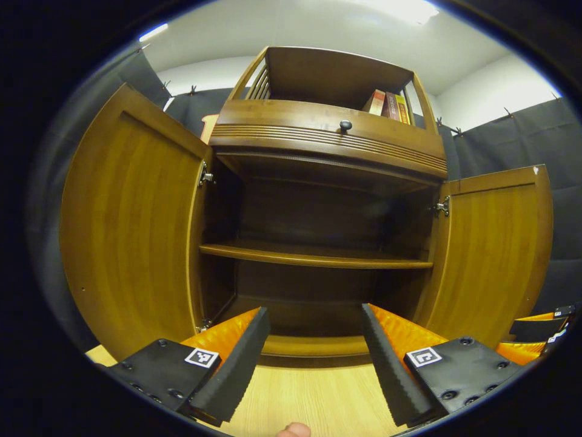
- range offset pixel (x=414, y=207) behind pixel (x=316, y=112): 12cm
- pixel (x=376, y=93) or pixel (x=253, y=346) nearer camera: Pixel (x=253, y=346)
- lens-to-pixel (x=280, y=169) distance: 48cm
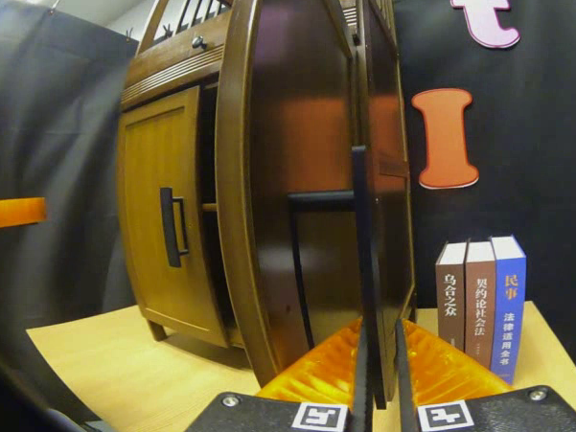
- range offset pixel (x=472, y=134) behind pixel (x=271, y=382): 60cm
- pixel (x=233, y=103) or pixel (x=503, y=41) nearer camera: Pixel (x=233, y=103)
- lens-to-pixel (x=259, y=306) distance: 11cm
